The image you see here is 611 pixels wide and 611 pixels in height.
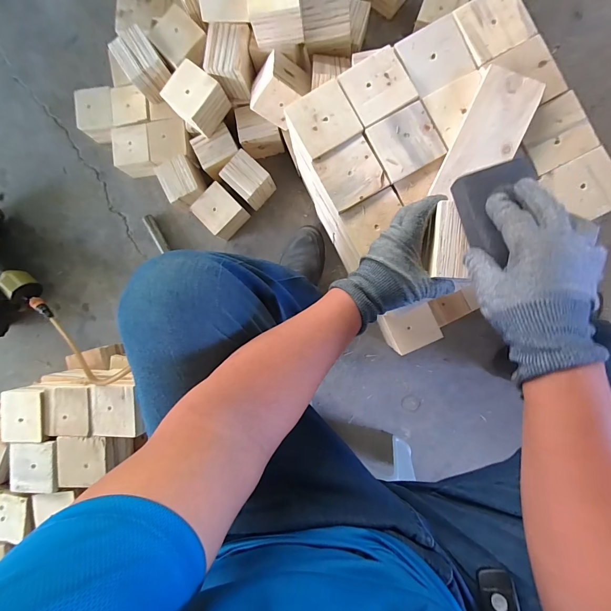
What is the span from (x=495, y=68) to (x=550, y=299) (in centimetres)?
38.2

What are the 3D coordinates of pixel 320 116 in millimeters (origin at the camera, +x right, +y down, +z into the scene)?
(23, -288, 490)

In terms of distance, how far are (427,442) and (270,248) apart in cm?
62.0

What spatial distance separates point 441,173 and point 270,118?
399 mm

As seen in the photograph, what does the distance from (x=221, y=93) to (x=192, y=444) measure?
721 mm

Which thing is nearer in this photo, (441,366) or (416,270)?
(416,270)

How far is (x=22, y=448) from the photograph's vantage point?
22.93 inches

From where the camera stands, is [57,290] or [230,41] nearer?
[230,41]

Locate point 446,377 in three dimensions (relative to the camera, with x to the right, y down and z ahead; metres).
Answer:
(0.342, 0.176, 0.782)

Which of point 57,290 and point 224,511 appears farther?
point 57,290

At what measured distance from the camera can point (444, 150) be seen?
0.477 metres

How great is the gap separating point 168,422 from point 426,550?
0.286 metres

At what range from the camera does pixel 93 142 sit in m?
0.881

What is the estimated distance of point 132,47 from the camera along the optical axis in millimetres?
677

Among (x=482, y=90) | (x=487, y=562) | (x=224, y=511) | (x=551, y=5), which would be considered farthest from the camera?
(x=551, y=5)

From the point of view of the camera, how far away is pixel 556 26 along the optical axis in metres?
0.727

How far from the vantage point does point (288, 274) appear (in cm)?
61.3

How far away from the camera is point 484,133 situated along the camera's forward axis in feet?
1.510

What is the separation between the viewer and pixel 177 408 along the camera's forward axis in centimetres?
27.1

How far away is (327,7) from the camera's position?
0.616 meters

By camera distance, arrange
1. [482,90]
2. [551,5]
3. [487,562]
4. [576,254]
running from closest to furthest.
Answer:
1. [576,254]
2. [487,562]
3. [482,90]
4. [551,5]

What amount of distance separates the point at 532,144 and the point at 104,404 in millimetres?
802

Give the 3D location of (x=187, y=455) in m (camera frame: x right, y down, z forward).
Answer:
(-0.083, 0.106, 0.227)
